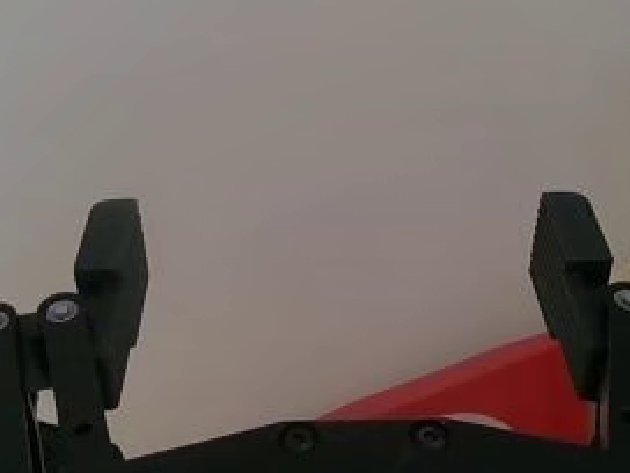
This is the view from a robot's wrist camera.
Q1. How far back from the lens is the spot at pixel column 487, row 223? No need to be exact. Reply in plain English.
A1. That's 0.54 m.

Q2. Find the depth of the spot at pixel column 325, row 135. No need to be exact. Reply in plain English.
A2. Approximately 0.48 m.

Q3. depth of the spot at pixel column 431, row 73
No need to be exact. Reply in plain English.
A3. It's 0.49 m away.

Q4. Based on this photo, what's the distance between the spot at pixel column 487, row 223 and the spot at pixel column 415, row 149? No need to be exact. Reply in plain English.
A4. Roughly 0.07 m.

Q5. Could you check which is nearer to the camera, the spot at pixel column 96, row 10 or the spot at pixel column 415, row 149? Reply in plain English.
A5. The closer one is the spot at pixel column 96, row 10.

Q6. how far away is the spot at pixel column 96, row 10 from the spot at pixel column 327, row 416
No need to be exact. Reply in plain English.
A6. Around 0.26 m, point to point.

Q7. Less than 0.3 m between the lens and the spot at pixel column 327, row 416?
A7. Nope.

